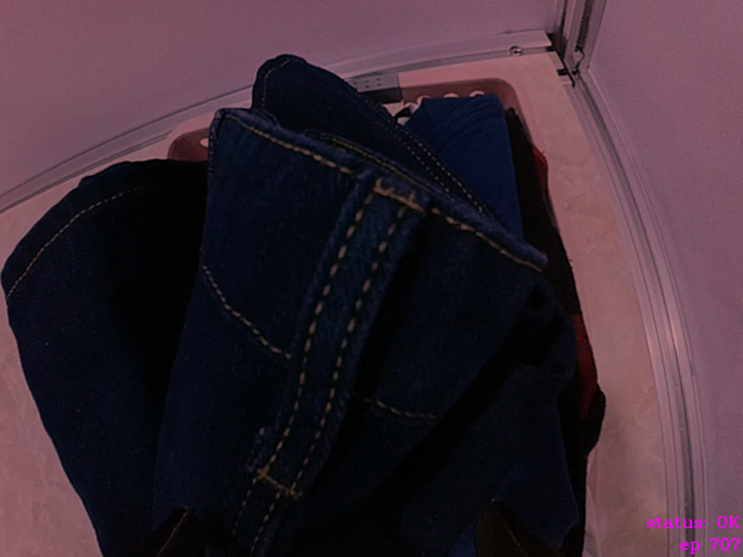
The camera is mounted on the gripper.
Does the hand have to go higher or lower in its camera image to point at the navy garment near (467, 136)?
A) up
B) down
A)
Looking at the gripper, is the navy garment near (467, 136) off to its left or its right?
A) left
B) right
B)
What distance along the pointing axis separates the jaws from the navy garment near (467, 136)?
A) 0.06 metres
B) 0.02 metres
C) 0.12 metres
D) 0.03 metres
C)
